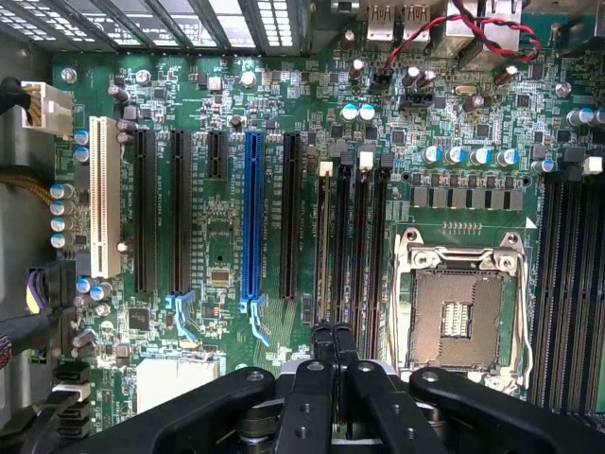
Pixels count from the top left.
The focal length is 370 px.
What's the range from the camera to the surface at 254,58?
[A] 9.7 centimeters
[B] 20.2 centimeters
[B]
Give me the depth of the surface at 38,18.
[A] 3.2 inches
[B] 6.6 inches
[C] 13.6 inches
[B]
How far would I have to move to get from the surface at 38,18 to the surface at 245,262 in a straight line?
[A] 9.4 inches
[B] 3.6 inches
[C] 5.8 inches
[C]
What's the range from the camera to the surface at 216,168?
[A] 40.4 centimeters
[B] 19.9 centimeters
[B]
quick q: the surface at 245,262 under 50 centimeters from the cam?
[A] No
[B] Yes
[B]
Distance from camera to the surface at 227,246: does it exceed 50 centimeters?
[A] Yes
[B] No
[B]
